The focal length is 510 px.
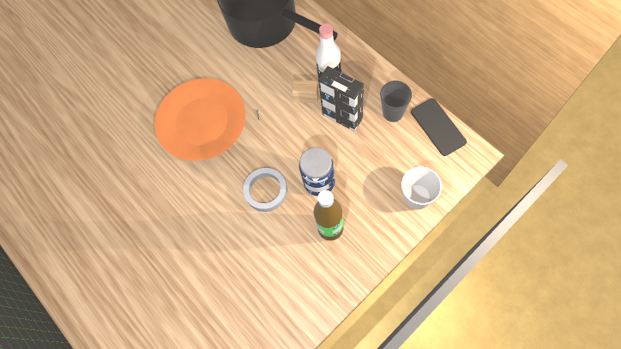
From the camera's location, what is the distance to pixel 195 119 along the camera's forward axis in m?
1.316

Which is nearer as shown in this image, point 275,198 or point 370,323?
point 275,198

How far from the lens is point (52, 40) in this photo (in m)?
1.446

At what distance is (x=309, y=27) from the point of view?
1245 mm

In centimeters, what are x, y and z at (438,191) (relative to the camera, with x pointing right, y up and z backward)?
(28.5, -3.8, -112.6)

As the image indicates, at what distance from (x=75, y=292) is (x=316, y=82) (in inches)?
29.59

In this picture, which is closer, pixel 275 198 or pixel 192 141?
pixel 275 198

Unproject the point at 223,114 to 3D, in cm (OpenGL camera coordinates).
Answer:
(-22.5, 15.5, -131.5)

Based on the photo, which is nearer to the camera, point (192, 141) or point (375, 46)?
point (192, 141)

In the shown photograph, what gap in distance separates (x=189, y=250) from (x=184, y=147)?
264 millimetres

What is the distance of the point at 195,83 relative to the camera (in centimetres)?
133.9

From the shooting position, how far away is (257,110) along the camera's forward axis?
131.0 centimetres

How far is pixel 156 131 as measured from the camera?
1.294 m

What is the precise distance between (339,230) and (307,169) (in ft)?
0.501

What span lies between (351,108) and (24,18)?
102.3 centimetres

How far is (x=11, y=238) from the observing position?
4.082 feet

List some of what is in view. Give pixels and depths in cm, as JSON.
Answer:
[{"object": "cup", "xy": [420, 187], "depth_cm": 120.5}, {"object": "block", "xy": [305, 91], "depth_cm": 126.5}]

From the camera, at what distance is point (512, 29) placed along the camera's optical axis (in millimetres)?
1358
